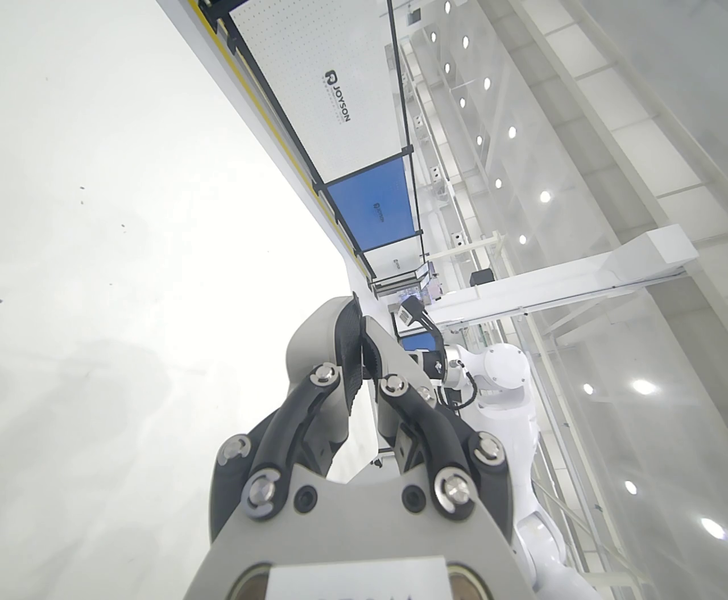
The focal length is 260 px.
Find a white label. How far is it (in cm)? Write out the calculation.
Pixel: (402, 578)
Opposite edges: (269, 578), (447, 578)
Apparent span = 447 - 269 = 178 px
Real span ≈ 3.3 cm
Distance = focal length × real span / apparent span = 260 × 3.3 / 178 = 4.8 cm
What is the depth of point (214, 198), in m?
0.30
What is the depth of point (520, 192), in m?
3.96
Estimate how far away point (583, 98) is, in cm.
279.3
